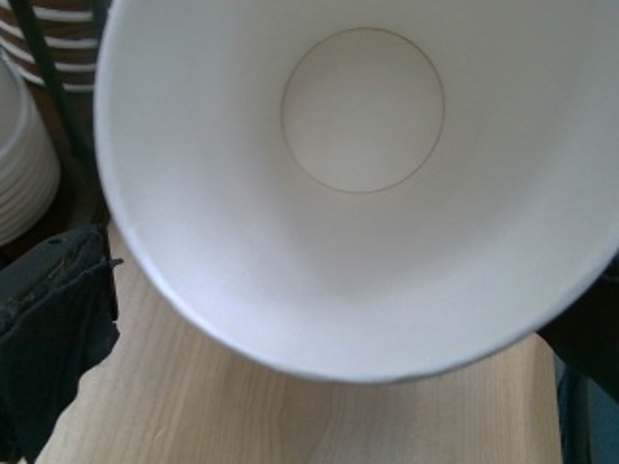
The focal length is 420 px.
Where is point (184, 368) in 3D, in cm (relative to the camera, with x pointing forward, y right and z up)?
(17.6, -5.4, -5.9)

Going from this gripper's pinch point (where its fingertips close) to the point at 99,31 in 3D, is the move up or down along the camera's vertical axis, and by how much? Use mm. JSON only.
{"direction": "up", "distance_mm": 94}

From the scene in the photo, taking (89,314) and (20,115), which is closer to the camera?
(89,314)

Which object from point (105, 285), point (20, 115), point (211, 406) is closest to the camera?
point (105, 285)

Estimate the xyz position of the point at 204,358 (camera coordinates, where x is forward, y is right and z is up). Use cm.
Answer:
(18.0, -4.6, -5.5)

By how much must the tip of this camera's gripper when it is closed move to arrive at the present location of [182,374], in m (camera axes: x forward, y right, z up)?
(0.062, -0.056, -0.054)

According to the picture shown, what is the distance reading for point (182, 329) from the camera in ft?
0.60

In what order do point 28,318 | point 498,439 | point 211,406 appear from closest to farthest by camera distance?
point 28,318, point 211,406, point 498,439

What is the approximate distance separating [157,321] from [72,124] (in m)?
0.10

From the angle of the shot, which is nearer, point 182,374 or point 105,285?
point 105,285

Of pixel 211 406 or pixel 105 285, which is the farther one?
pixel 211 406

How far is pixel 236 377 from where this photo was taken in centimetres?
18.0

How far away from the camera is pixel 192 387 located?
17.4 centimetres

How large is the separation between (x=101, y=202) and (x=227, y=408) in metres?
0.11

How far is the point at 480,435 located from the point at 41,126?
23.4 cm

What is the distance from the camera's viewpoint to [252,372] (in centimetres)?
18.3

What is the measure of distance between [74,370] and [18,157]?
0.11m

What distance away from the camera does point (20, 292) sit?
60 mm

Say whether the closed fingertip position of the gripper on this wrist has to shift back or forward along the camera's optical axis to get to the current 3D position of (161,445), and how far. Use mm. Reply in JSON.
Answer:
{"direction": "forward", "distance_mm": 48}

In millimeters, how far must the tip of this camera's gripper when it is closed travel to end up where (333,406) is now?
102

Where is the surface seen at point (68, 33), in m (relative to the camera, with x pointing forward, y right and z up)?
(0.173, -0.105, 0.086)

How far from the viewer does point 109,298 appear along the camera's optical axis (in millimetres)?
82

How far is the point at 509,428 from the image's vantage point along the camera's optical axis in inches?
8.00

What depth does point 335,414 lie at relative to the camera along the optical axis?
0.606 ft

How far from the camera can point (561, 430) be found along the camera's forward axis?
0.21m

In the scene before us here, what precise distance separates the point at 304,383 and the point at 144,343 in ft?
0.24
